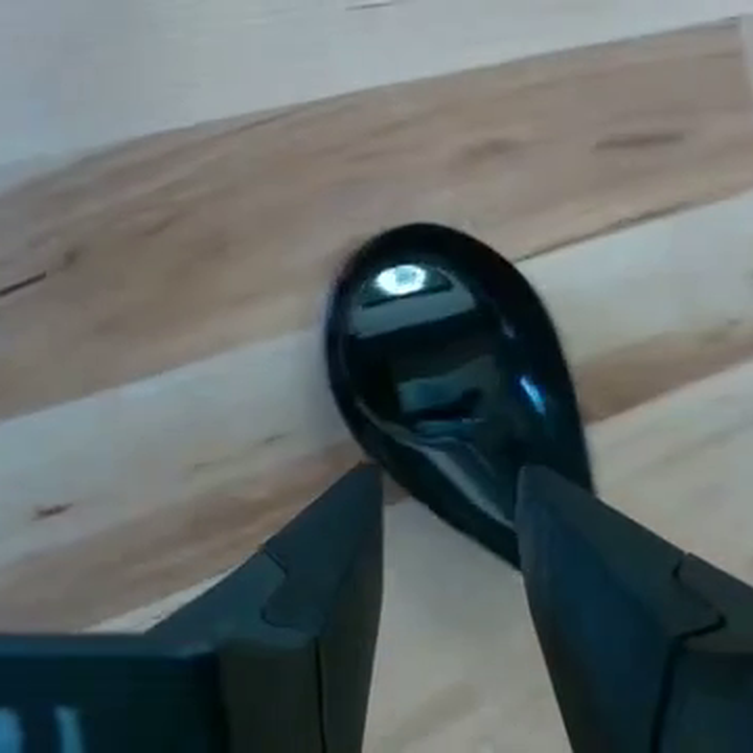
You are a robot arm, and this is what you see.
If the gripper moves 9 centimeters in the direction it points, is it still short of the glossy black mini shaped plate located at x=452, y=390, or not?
no
